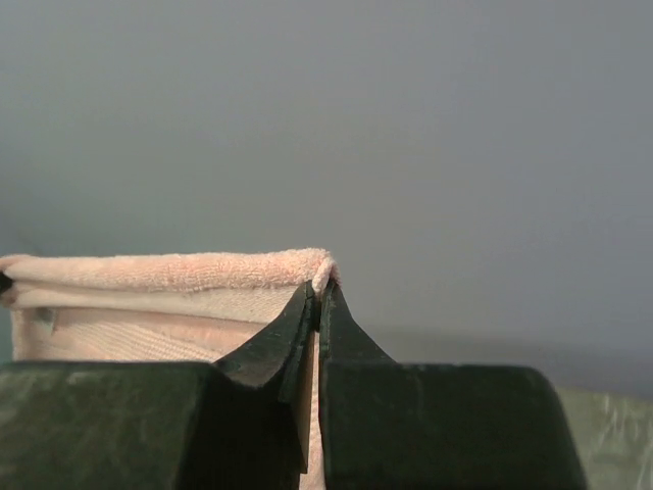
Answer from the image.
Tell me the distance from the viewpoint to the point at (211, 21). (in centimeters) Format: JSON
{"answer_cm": 33.8}

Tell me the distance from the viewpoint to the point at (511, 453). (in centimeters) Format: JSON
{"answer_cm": 2.9}

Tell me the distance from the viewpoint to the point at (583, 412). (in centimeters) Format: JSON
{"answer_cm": 55.7}

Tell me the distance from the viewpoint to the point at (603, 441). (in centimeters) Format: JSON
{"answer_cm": 52.8}

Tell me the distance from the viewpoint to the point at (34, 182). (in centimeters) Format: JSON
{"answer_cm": 59.3}

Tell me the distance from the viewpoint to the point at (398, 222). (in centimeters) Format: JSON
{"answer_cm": 44.1}

